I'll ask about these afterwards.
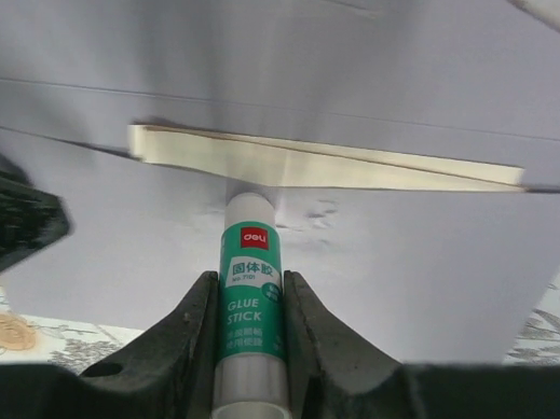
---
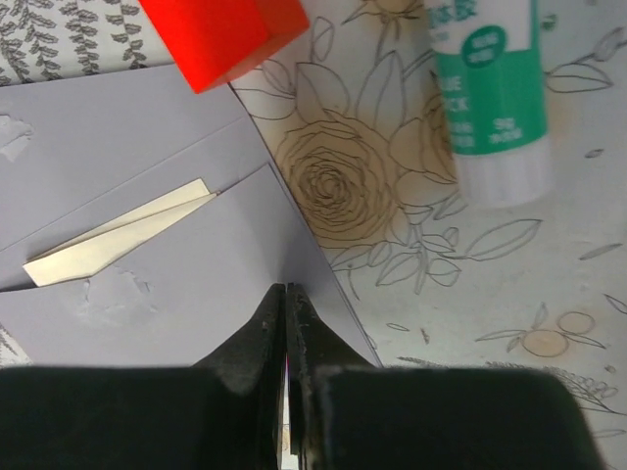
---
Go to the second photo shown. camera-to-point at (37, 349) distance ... 9.8in.
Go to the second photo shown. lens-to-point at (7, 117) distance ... 6.3in.
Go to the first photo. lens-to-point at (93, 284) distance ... 7.6in.
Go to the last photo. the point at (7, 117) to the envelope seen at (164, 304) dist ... 3.8in.
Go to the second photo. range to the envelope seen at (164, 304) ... 7.2in.
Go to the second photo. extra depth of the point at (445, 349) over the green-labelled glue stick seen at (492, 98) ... 2.3in.
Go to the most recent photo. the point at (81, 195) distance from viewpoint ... 6.6in.
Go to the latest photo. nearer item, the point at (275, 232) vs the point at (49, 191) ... The point at (275, 232).
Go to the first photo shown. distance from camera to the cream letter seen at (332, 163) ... 6.2in.
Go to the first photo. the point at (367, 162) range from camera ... 6.2in.
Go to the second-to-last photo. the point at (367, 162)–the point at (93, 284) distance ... 4.9in.
